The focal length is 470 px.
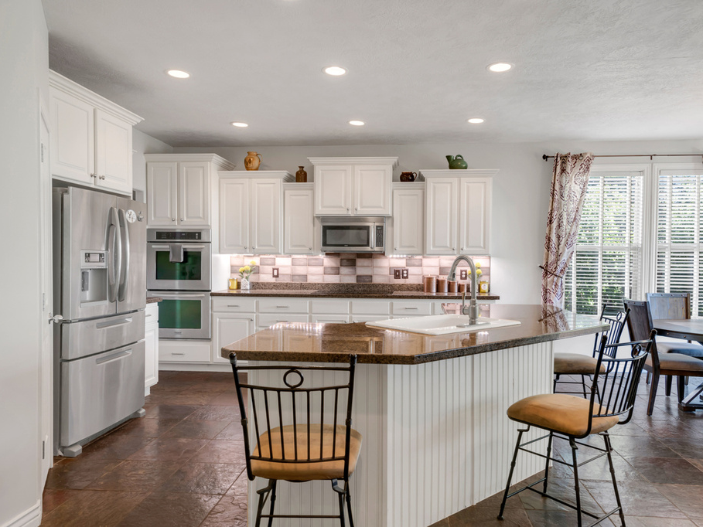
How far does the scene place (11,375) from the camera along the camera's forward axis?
2.13 meters

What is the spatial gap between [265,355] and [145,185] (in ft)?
14.0

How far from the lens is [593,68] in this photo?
10.6ft

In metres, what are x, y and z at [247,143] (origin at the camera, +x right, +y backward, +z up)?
(-1.26, -5.81, 1.46)

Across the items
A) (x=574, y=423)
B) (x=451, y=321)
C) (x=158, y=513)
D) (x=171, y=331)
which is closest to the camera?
(x=574, y=423)

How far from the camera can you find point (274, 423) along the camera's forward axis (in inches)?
83.8

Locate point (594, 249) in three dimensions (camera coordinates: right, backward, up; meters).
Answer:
(2.89, -5.52, 0.17)

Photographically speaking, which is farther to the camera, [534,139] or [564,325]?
[534,139]

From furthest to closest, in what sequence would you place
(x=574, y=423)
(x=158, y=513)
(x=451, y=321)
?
(x=451, y=321), (x=158, y=513), (x=574, y=423)

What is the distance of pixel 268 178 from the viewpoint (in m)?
5.56

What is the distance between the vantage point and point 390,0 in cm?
243

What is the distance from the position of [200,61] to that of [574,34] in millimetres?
2408

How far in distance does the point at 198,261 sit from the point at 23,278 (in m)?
3.19

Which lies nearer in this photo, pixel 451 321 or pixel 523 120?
pixel 451 321

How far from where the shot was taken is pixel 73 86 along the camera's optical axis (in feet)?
10.3

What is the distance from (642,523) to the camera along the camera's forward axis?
7.33 feet

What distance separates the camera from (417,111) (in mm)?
4351

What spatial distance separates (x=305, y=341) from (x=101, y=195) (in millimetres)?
2054

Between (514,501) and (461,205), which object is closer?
(514,501)

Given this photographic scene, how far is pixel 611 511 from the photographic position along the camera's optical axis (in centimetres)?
228

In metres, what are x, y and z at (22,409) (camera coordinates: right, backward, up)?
(-1.49, -2.19, -0.66)

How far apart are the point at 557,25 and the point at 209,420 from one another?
11.9 feet

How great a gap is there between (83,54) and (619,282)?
18.7ft
